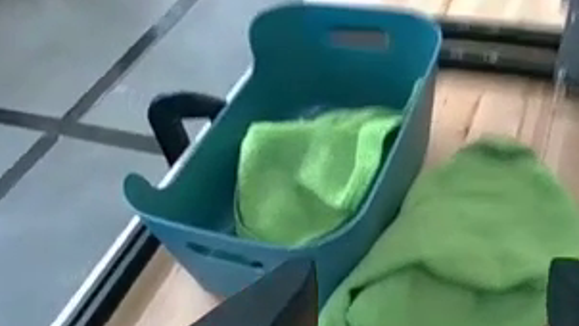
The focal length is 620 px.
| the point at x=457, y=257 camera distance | 435 millimetres |
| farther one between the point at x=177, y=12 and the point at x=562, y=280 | the point at x=177, y=12 |
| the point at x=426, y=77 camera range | 482 millimetres |
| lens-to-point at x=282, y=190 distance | 528 millimetres |
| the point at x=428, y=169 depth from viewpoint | 570 millimetres |
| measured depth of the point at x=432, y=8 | 765 millimetres |
